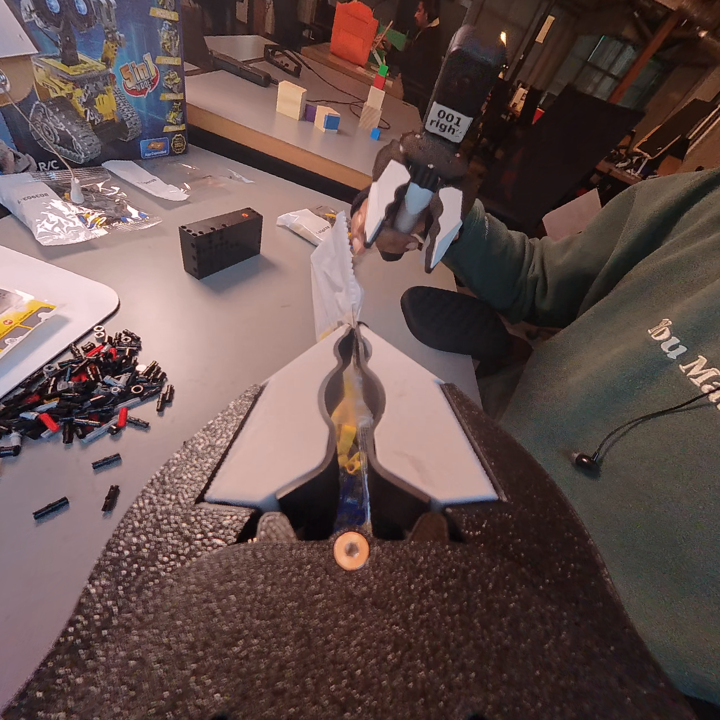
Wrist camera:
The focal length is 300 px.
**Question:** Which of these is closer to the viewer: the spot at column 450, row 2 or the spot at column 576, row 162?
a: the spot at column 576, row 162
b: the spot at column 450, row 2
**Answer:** a: the spot at column 576, row 162

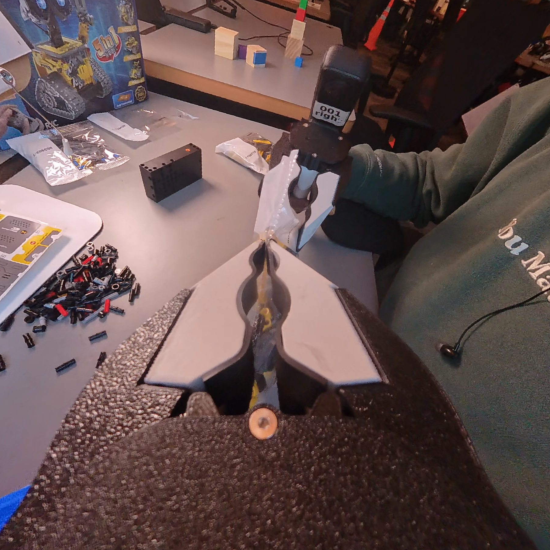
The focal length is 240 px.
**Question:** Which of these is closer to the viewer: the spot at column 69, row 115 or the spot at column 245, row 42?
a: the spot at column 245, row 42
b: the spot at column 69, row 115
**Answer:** b: the spot at column 69, row 115

